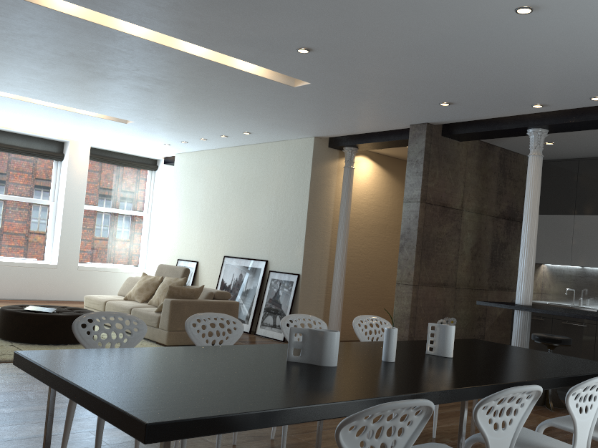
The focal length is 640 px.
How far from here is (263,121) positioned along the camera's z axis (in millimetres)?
8525

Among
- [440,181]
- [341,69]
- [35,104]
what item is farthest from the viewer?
[35,104]

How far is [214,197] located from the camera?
1111 cm

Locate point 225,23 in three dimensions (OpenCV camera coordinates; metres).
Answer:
(-0.57, -1.56, 4.99)

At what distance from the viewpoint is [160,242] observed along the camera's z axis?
1322 centimetres

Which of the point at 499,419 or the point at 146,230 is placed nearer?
the point at 499,419

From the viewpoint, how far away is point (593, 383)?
9.03ft

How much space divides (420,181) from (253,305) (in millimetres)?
3452

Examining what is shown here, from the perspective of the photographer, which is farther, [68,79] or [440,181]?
[440,181]

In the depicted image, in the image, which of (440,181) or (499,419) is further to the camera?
(440,181)

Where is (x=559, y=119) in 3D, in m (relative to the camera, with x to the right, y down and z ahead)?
(2.76, -1.10, 6.72)

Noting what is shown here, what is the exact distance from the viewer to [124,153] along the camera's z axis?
12971mm

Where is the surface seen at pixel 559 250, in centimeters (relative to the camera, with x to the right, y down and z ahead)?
(373, 37, 904)

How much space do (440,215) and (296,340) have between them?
4075mm

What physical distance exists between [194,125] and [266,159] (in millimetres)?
1346

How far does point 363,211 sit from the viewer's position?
9955 mm

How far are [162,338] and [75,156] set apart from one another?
578cm

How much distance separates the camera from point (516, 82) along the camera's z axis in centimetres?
578

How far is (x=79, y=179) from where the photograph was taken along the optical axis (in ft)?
39.7

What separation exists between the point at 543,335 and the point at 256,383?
4502mm

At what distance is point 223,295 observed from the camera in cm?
825

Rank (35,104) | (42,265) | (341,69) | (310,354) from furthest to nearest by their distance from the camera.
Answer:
1. (42,265)
2. (35,104)
3. (341,69)
4. (310,354)

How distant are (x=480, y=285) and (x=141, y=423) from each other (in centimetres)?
732
